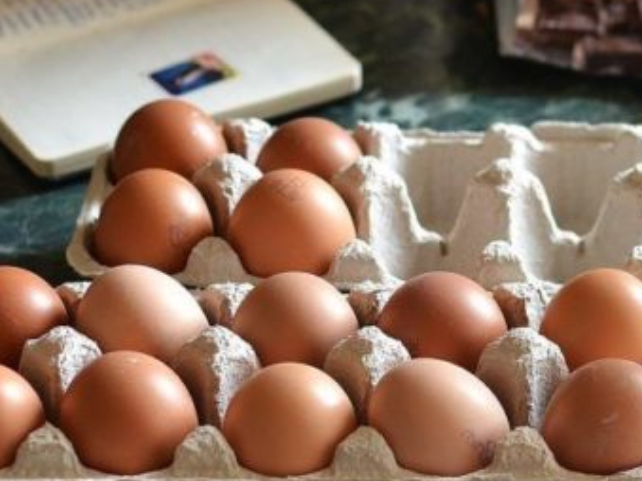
[request] what's the real distance the brown egg at (438, 417) to the open notebook at (122, 35)
[a] 0.176 meters
[b] 0.323 meters
[reply] [b] 0.323 meters
[request] narrower than 0.09 meters, the brown egg at (438, 417)?
[a] No
[b] Yes
[reply] [b] Yes
[request] Which one's further back, the open notebook at (122, 35) or the brown egg at (438, 417)?
[a] the open notebook
[b] the brown egg
[reply] [a] the open notebook
